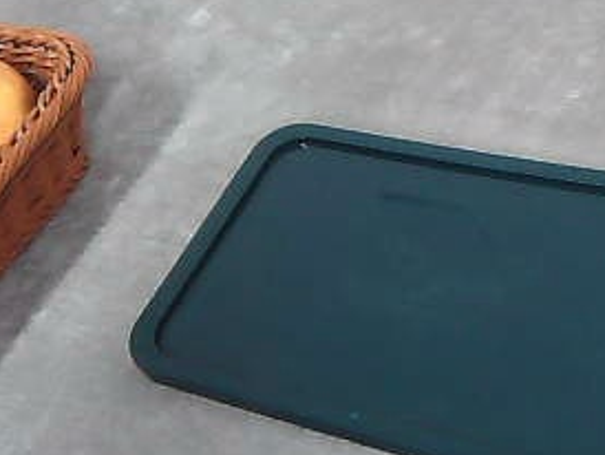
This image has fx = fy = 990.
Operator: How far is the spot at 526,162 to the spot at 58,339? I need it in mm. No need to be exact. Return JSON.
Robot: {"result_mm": 243}
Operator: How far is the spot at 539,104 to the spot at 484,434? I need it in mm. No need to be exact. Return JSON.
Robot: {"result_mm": 192}
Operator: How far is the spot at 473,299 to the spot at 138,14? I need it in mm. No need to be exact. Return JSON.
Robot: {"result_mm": 339}
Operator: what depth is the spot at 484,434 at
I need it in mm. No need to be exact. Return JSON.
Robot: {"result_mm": 392}
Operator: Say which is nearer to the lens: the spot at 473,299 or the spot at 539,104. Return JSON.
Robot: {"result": "spot at 473,299"}
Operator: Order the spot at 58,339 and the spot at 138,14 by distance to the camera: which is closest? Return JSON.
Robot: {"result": "spot at 58,339"}
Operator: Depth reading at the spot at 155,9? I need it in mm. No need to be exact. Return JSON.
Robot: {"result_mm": 670}
